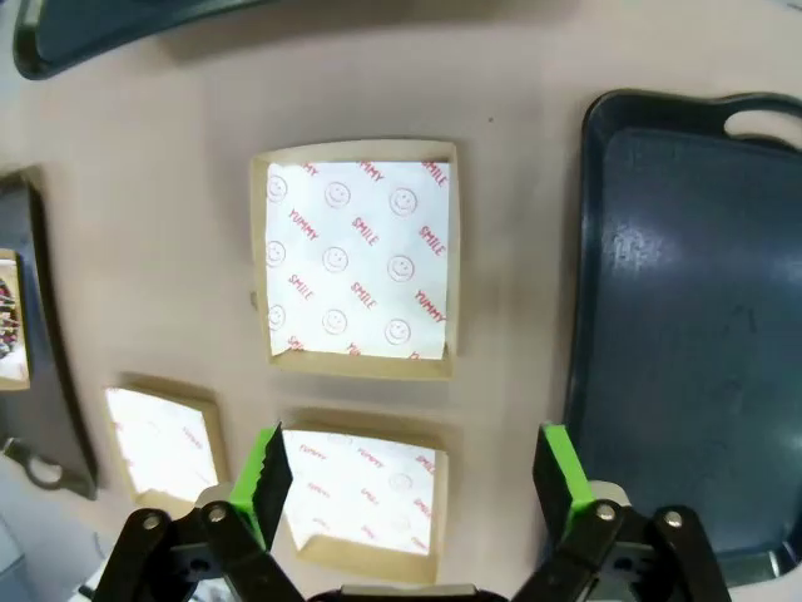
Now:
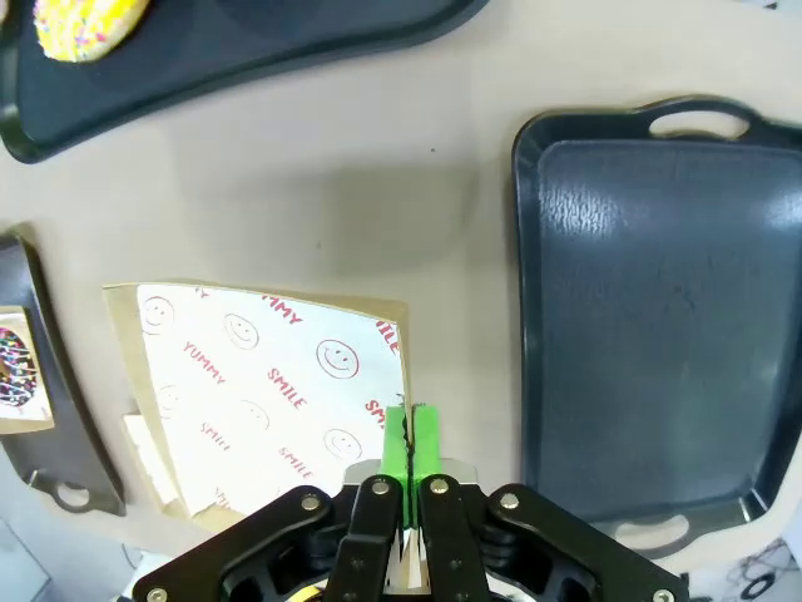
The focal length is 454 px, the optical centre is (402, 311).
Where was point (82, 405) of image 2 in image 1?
[63, 371]
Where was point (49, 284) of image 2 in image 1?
[48, 233]
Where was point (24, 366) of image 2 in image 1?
[6, 317]
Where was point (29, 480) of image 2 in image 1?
[3, 447]
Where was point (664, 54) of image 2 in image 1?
[740, 54]
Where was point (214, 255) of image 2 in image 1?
[229, 214]
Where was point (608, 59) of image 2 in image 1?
[684, 49]
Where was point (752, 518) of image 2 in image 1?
[781, 572]
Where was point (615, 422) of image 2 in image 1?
[657, 455]
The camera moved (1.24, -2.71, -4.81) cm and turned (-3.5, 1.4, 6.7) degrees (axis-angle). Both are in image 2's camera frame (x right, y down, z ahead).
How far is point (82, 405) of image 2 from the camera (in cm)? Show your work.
In image 1: (63, 371)
Lens distortion: too large to triangulate
Estimated depth ≈ 43.7 cm
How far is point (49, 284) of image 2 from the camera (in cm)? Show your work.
In image 1: (48, 233)
Lens distortion: too large to triangulate
Estimated depth ≈ 39.5 cm
